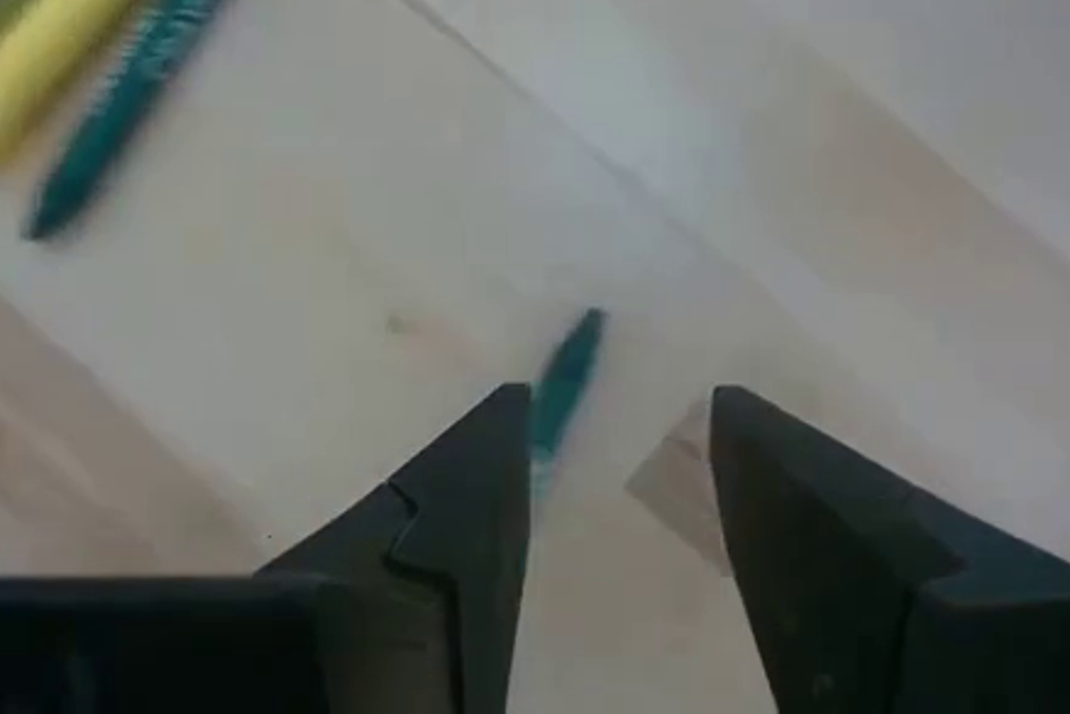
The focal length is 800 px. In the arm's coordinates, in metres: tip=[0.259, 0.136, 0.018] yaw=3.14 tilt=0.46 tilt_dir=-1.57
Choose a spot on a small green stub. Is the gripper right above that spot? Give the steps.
Small green stub: pixel (565, 377)
Spot straight below the gripper: (608, 404)
Gap right in the picture ~ -0.007 m
Gap up in the picture ~ 0.004 m
Picture right, in the arm's axes = (cos(yaw), sin(yaw)) = (cos(3.14), sin(3.14)) = (-1.000, 0.002)
Picture up, in the arm's axes = (-sin(yaw), cos(yaw)) = (-0.002, -1.000)
Move = gap right * picture right + gap up * picture up = -0.007 * (-1.000, 0.002) + 0.004 * (-0.002, -1.000) = (0.007, -0.004) m
Goal = tip + move = (0.259, 0.136) + (0.007, -0.004) = (0.266, 0.132) m
Distance to move = sqrt(0.007**2 + (-0.004)**2) = 0.008 m
Lined up (within 0.02 m)? 0.008 < 0.02, so yes
